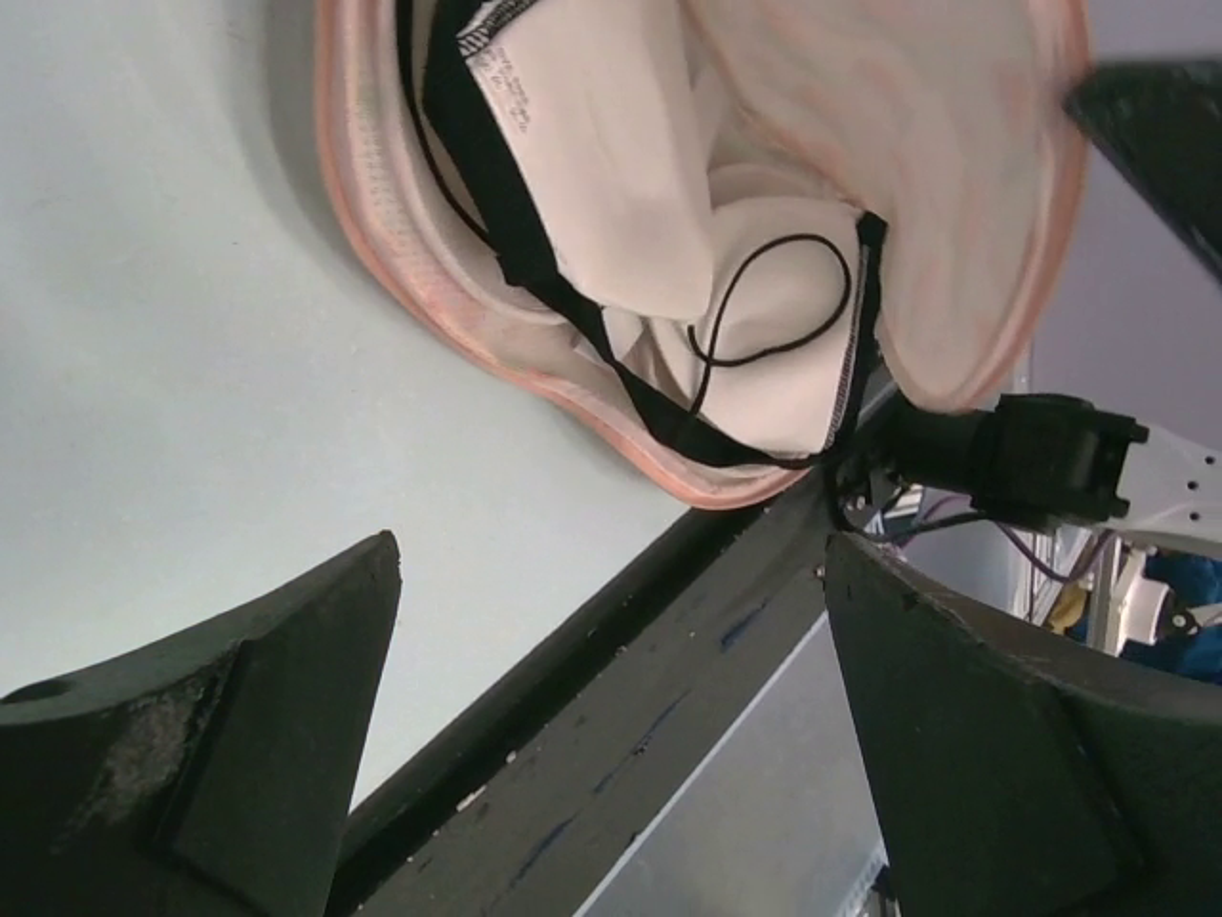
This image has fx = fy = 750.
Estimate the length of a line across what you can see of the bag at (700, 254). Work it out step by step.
Real span: about 21.1 cm
Edges: (359, 254), (1062, 254)
Apparent span = 1062 - 359 = 703 px
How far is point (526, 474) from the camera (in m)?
0.314
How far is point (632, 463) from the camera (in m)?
0.330
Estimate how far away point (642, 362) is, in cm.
31.7
